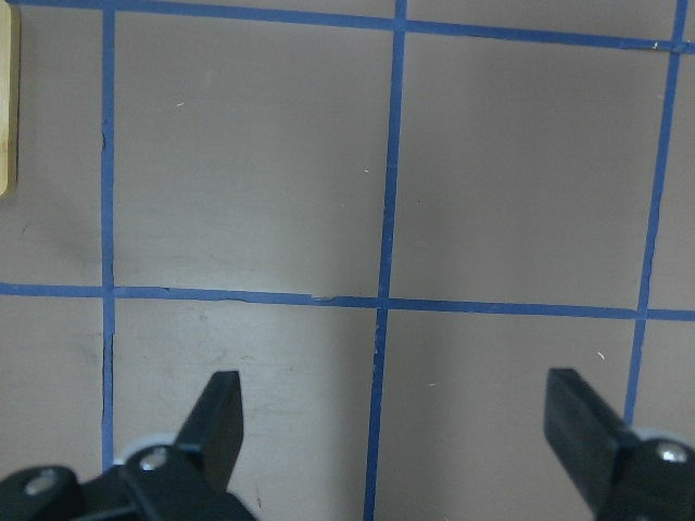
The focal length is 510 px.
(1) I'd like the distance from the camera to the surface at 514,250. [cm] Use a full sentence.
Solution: The surface at 514,250 is at a depth of 45.0 centimeters.
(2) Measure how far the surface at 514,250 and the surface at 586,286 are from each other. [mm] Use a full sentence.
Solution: In the real scene, the surface at 514,250 and the surface at 586,286 are separated by 76 millimeters, point to point.
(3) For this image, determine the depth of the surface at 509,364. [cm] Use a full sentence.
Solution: The camera sees the surface at 509,364 at a depth of 46.3 centimeters.
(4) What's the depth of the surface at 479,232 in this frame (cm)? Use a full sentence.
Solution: The estimated depth of the surface at 479,232 from the camera is 44.7 centimeters.
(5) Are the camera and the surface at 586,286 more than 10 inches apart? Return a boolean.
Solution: True
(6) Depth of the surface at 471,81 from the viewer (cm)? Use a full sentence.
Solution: From where the picture was taken, the surface at 471,81 is about 43.1 centimeters away.
